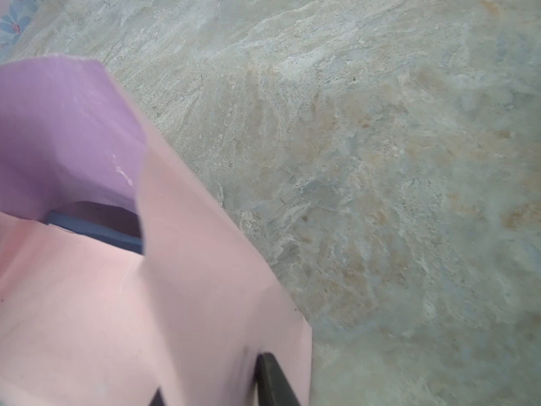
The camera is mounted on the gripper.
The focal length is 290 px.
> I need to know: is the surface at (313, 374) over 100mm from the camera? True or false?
true
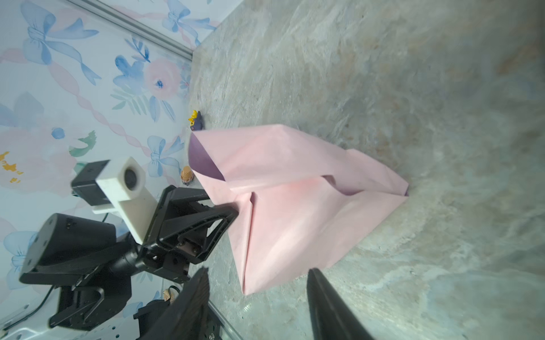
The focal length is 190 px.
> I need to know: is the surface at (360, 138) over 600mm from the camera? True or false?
false
